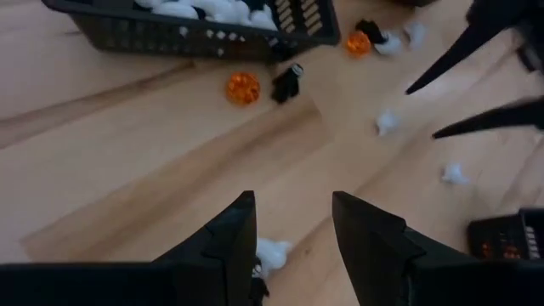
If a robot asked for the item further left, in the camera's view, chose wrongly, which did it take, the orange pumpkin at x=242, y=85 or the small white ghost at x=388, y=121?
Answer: The small white ghost
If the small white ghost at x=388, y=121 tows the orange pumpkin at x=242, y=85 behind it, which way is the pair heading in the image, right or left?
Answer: Right
